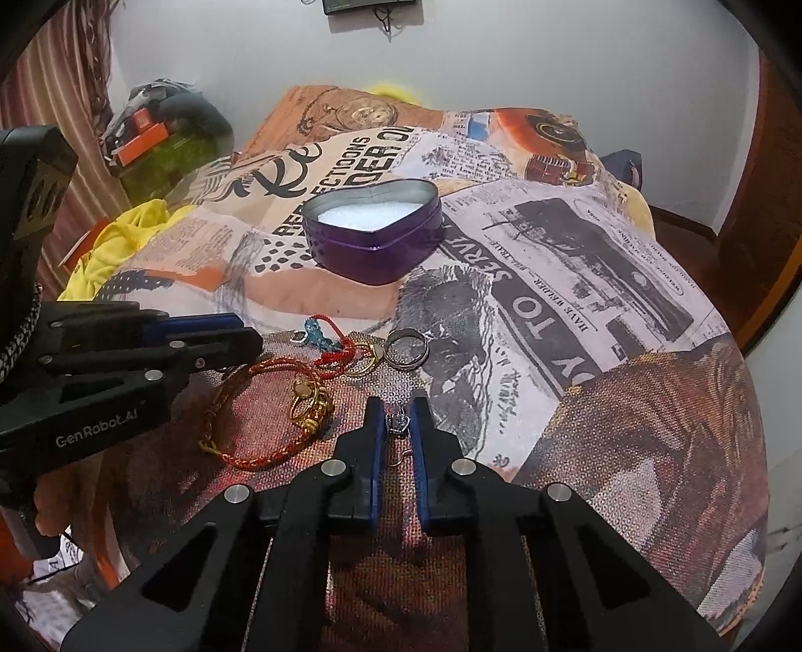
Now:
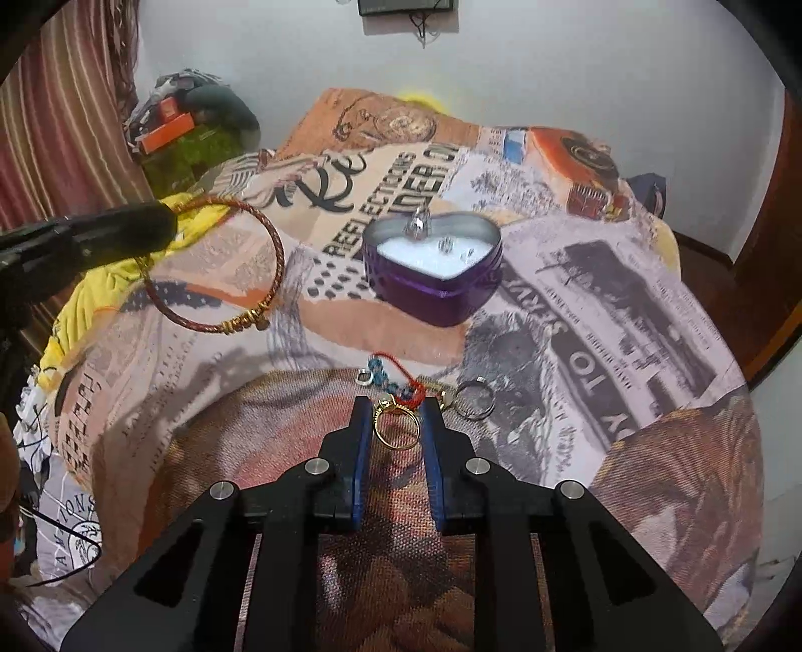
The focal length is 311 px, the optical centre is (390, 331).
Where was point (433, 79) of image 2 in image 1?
[400, 72]
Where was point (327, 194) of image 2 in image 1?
[283, 182]
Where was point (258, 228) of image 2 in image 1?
[214, 216]
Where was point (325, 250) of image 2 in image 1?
[275, 231]
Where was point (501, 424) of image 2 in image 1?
[435, 373]
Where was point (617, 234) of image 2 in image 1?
[575, 194]
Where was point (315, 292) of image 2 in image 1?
[261, 268]
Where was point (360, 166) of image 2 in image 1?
[315, 153]
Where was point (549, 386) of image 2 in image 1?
[490, 332]
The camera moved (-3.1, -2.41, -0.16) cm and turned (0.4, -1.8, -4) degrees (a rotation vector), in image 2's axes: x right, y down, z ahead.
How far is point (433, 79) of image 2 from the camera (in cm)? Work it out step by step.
Match in image 1: (400, 72)
Lens distortion: too large to triangulate
Depth: about 102.1 cm
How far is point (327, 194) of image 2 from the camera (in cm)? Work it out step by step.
Match in image 1: (283, 182)
Lens distortion: too large to triangulate
Depth: about 32.0 cm
